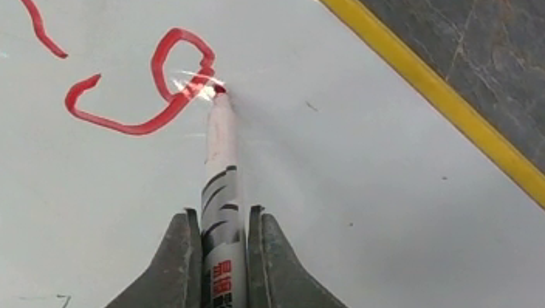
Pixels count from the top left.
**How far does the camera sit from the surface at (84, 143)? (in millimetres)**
208 mm

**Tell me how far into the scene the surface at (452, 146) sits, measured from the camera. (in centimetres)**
17.8 cm

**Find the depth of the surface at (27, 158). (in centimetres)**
21.7 cm

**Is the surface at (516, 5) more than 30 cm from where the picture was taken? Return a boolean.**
true

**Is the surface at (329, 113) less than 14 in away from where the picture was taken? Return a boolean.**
true

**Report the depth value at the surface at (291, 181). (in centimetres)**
19.5 cm

